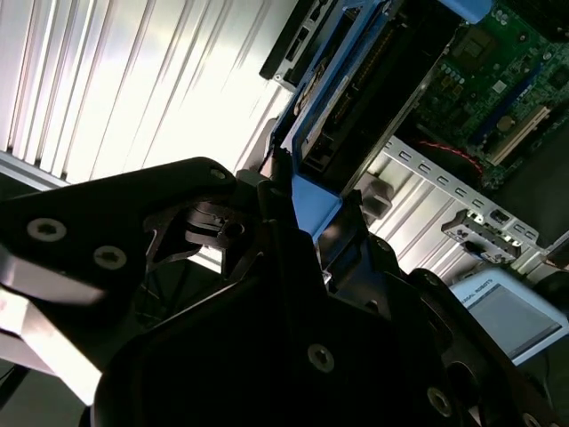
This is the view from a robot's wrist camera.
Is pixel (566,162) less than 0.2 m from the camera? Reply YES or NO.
NO
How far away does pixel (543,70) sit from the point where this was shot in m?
It's about 0.408 m away.
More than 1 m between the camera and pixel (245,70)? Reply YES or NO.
NO
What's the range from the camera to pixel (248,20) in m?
It's about 0.411 m away.
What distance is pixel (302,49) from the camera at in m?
Roughly 0.274 m.
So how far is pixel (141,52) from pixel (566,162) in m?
I'd say 0.523 m.
